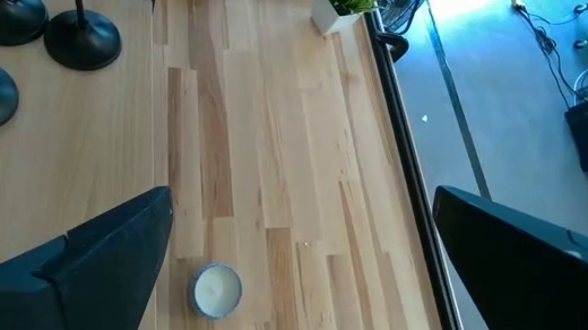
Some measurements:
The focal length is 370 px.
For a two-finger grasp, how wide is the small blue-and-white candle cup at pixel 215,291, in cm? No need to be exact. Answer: Around 6 cm across.
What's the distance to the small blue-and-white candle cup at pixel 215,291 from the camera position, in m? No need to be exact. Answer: Its depth is about 0.44 m.
